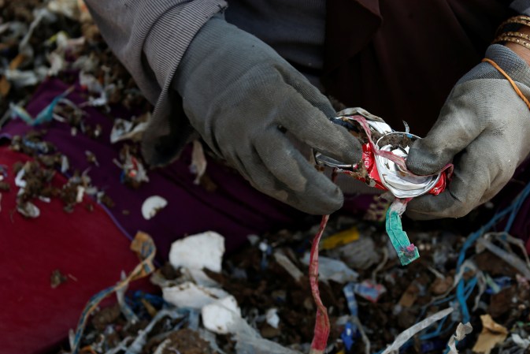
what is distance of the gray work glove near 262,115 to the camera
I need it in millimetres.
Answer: 726
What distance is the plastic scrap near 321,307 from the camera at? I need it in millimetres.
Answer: 778
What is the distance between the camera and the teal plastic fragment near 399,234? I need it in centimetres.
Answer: 74.0
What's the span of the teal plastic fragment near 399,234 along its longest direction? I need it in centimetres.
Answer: 4.5
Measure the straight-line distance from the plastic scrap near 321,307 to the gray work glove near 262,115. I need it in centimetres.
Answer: 16.1
